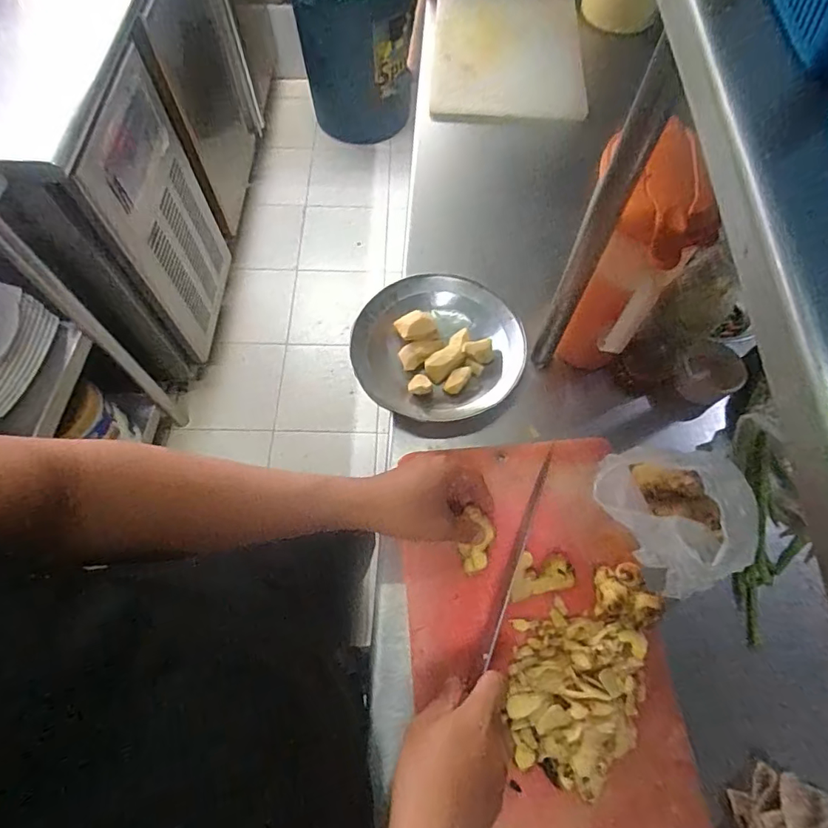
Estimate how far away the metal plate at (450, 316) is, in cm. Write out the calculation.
Endpoints: (349, 348), (526, 348)
True span ~ 21.2 cm
Span in the image = 526 - 349 = 177 px
Focal length ~ 500 px
Distance from the camera = focal length * true span / span in the image = 500 * 21.2 / 177 = 59.9 cm
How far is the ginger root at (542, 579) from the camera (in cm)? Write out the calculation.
Endpoints: (513, 580), (575, 580)
True span ~ 6.1 cm
Span in the image = 575 - 513 = 62 px
Distance from the camera = focal length * true span / span in the image = 500 * 6.1 / 62 = 49.2 cm
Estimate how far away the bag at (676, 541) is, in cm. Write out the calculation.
Endpoints: (594, 499), (756, 500)
True span ~ 15.6 cm
Span in the image = sqrt((756 - 594)**2 + (500 - 499)**2) = 162 px
Distance from the camera = focal length * true span / span in the image = 500 * 15.6 / 162 = 48.1 cm
